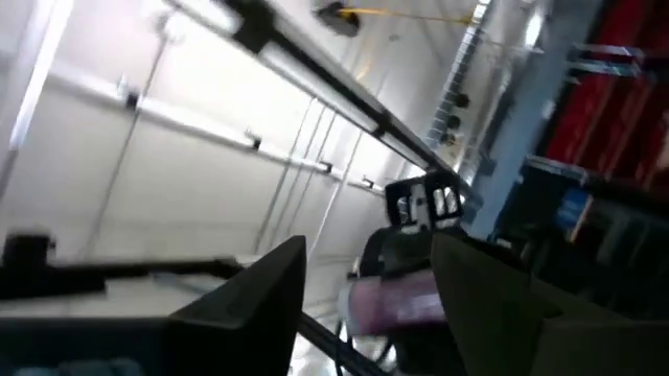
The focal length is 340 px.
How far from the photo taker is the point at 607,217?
352.5 centimetres

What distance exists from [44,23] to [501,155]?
15.115ft

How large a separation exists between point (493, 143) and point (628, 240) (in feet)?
6.015

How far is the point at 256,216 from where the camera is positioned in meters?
2.761

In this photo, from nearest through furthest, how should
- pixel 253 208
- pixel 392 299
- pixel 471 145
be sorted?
pixel 392 299, pixel 253 208, pixel 471 145

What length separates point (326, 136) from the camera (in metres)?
3.035

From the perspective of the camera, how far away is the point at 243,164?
245.5cm

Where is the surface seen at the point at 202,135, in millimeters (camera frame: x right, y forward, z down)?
(-845, 2127, -347)

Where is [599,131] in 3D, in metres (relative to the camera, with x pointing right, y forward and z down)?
(2.929, 3.716, -0.658)

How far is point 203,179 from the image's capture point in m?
2.250

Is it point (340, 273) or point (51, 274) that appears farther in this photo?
point (340, 273)

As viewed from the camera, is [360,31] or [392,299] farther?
[360,31]

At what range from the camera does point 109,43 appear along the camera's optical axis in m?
1.575

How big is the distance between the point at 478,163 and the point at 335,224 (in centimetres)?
231.3

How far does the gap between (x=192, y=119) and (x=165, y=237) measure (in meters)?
0.795

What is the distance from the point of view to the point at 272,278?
0.073m

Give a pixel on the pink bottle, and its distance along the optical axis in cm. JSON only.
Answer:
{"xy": [402, 303], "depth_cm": 16.4}

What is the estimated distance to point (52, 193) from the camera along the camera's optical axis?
1.630 meters
